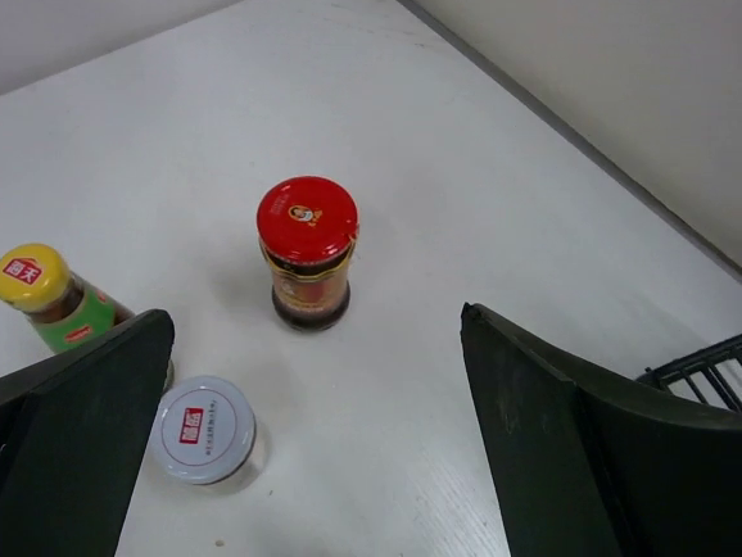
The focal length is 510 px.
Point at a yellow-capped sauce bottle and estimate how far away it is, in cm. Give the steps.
Pixel: (67, 309)
Edges: (34, 327), (77, 274)
Apparent span = sqrt((77 - 34)^2 + (327 - 274)^2) = 68 px
True span ≈ 3.4 cm
Distance = focal length * true span / apparent span = 510 * 3.4 / 68 = 25.5 cm
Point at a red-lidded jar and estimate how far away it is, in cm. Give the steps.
Pixel: (307, 216)
Edges: (263, 252), (352, 252)
Apparent span = 352 - 263 = 89 px
True span ≈ 5.7 cm
Distance = focal length * true span / apparent span = 510 * 5.7 / 89 = 32.7 cm
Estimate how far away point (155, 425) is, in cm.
29.7
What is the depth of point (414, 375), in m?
0.410
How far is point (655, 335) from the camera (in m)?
0.430
